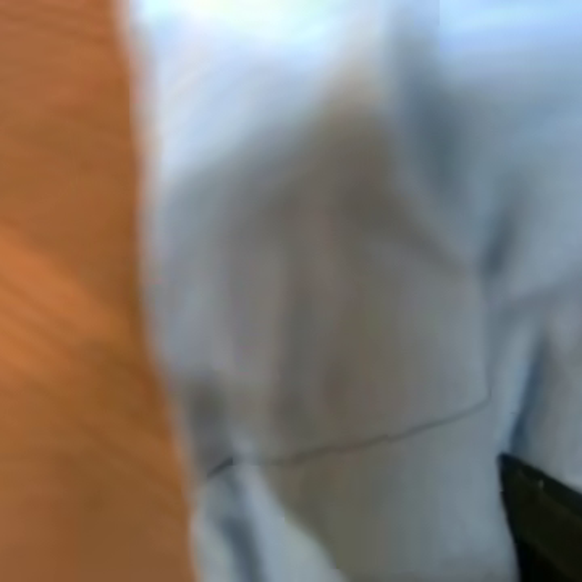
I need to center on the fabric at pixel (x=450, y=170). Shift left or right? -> right
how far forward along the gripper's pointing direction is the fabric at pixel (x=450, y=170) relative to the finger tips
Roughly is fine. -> approximately 3 cm
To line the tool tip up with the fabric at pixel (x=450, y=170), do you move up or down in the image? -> up
